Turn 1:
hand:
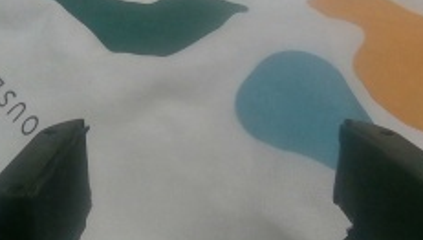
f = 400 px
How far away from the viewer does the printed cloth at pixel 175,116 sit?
Somewhere near 16.3cm.
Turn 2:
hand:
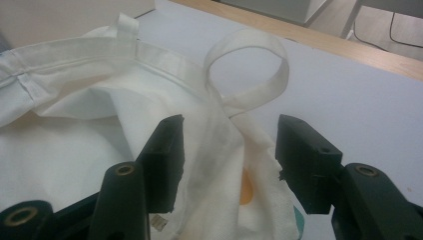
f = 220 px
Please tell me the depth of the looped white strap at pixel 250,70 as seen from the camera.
Approximately 33.1cm.
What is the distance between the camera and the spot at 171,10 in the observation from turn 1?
I'd say 22.4cm.
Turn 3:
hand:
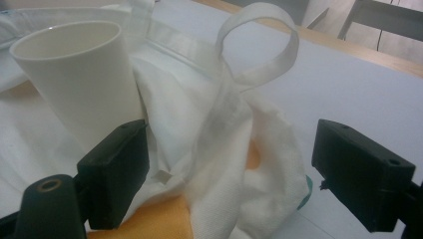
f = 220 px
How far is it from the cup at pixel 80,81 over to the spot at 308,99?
Best guess: 25.3cm.
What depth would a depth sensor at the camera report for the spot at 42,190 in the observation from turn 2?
I'd say 20.5cm.
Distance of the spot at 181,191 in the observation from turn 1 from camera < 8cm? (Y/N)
N
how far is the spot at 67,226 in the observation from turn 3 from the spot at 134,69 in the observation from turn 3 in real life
It's about 17.9cm.
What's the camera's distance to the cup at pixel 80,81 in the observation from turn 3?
Looks like 13.7cm.
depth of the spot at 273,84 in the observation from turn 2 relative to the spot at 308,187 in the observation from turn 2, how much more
Around 13.0cm deeper.
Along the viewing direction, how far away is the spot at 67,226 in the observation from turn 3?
Roughly 4.7cm from the viewpoint.
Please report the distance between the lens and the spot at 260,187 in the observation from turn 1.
I'd estimate 14.6cm.
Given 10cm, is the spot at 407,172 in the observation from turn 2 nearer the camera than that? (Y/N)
N
